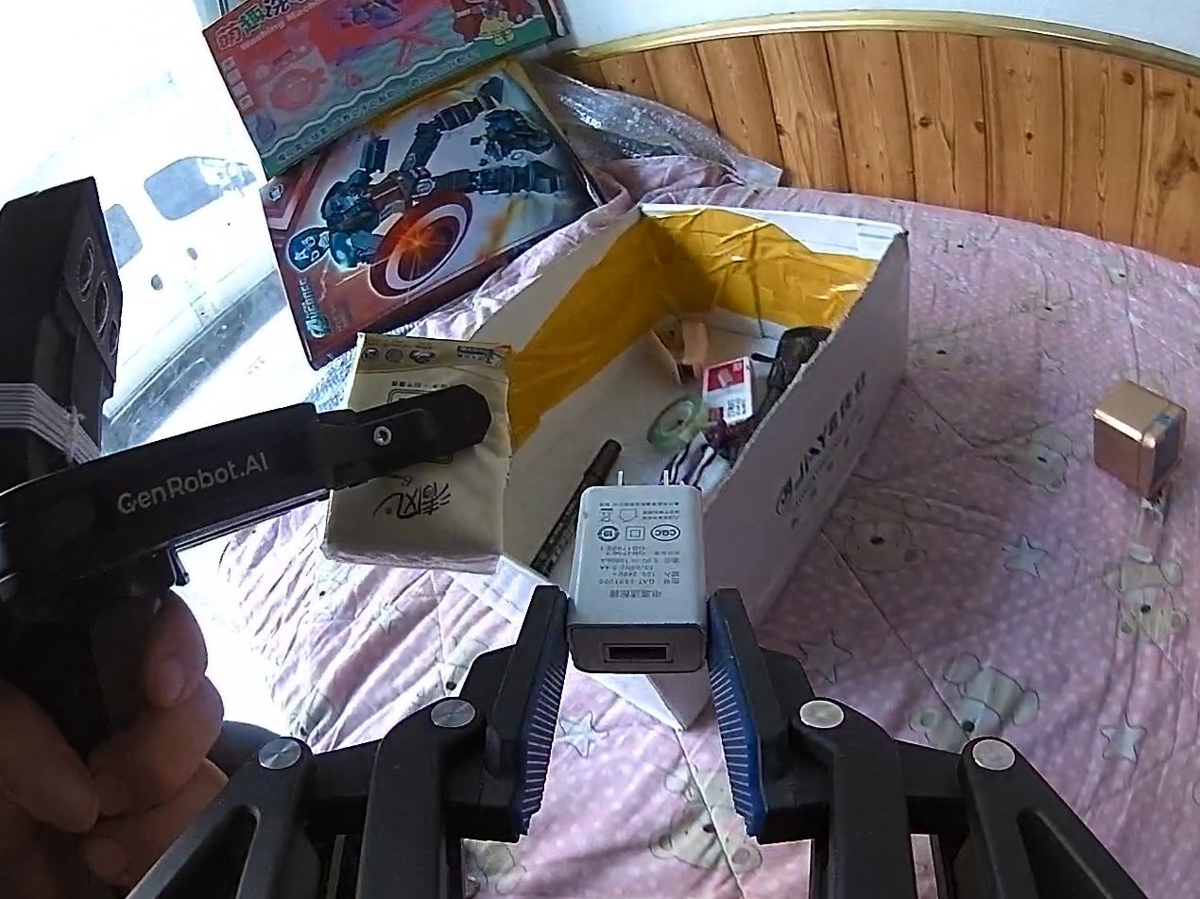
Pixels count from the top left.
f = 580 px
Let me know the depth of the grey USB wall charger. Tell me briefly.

I'd estimate 12.2cm.

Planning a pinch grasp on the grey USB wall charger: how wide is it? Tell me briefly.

Maybe 2.9cm.

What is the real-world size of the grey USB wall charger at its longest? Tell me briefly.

close to 4.3cm

